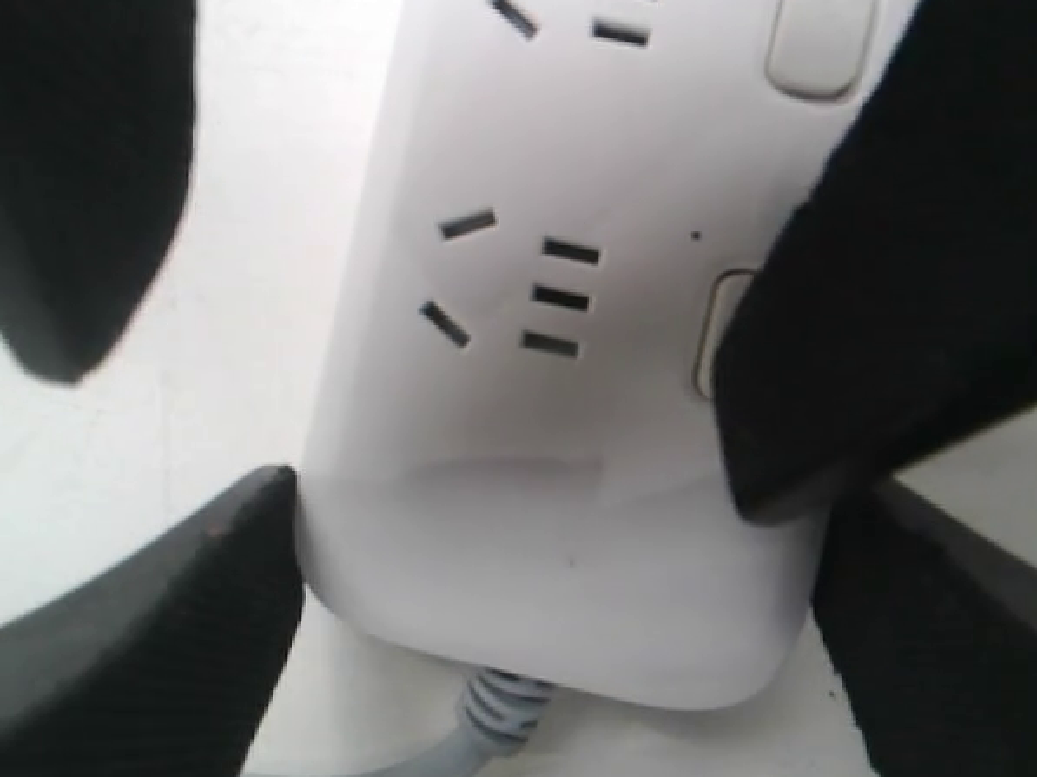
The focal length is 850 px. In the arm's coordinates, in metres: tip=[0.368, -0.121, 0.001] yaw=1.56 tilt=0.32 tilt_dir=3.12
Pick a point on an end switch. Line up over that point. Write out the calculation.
End switch: pixel (714, 327)
Where the gripper would land: (564, 559)
Gap right in the picture ~ 0.019 m
Gap up in the picture ~ 0.033 m
Picture right, in the arm's axes = (cos(yaw), sin(yaw)) = (cos(1.56), sin(1.56)) = (0.011, 1.000)
Picture up, in the arm's axes = (-sin(yaw), cos(yaw)) = (-1.000, 0.011)
Move = gap right * picture right + gap up * picture up = 0.019 * (0.011, 1.000) + 0.033 * (-1.000, 0.011) = (-0.033, 0.019) m
Goal = tip + move = (0.368, -0.121) + (-0.033, 0.019) = (0.335, -0.102) m
Distance to move = sqrt((-0.033)**2 + 0.019**2) = 0.038 m
Lined up before moving (within 0.02 m)? 0.038 >= 0.02, so no
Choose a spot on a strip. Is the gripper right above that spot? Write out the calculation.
Strip: pixel (521, 386)
Where the gripper would land: (564, 559)
Gap right in the picture ~ -0.006 m
Gap up in the picture ~ 0.026 m
Picture right, in the arm's axes = (cos(yaw), sin(yaw)) = (cos(1.56), sin(1.56)) = (0.011, 1.000)
Picture up, in the arm's axes = (-sin(yaw), cos(yaw)) = (-1.000, 0.011)
Move = gap right * picture right + gap up * picture up = -0.006 * (0.011, 1.000) + 0.026 * (-1.000, 0.011) = (-0.026, -0.006) m
Goal = tip + move = (0.368, -0.121) + (-0.026, -0.006) = (0.342, -0.127) m
Distance to move = sqrt((-0.026)**2 + (-0.006)**2) = 0.027 m
Lined up (within 0.02 m)? 0.027 >= 0.02, so no
